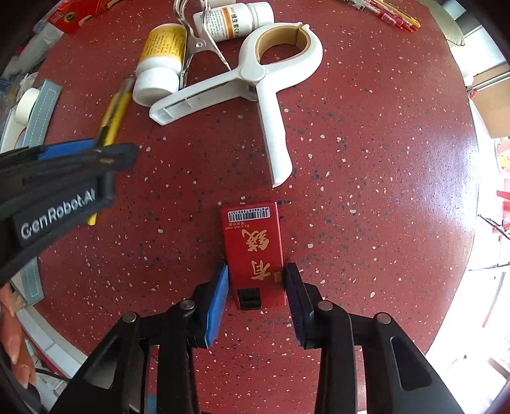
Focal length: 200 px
1. Suppose the white bottle at (160, 65) stays put and the barcode gets nudged toward it. Seen from the camera, does the barcode slide left or right?
(A) left
(B) right
(A)
2. Is it false or true that the barcode lies on the side of the white bottle at (160, 65) opposite the right?
(A) false
(B) true
(A)
3. Reading the picture as a north-up map, is the barcode further south than the white bottle at (160, 65)?
(A) yes
(B) no
(A)
